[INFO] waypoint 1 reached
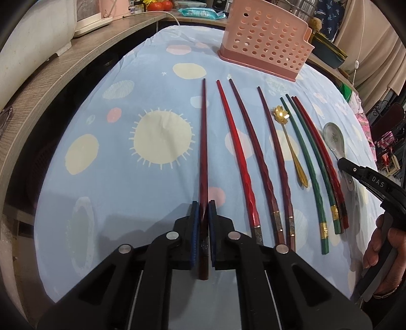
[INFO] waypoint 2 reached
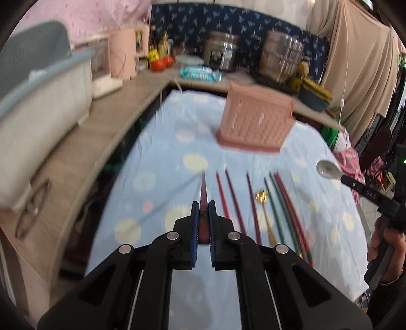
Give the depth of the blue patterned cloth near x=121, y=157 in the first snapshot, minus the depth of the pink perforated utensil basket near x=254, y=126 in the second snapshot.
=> -20.0 cm.
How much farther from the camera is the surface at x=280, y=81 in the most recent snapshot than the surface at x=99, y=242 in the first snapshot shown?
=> 66.6 cm.
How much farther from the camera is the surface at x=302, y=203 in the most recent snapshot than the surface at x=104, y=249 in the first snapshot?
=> 20.4 cm.
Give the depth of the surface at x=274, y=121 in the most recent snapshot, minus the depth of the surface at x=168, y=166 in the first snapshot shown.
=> 19.4 cm.
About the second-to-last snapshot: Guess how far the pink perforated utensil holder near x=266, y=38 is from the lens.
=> 19.6 cm.
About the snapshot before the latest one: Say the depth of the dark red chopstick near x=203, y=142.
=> 15.5 cm.
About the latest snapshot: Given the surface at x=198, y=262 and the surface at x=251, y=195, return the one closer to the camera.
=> The surface at x=198, y=262.
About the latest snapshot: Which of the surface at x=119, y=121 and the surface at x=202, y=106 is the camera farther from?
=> The surface at x=202, y=106.
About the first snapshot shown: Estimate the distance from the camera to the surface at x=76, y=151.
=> 12.7 cm.
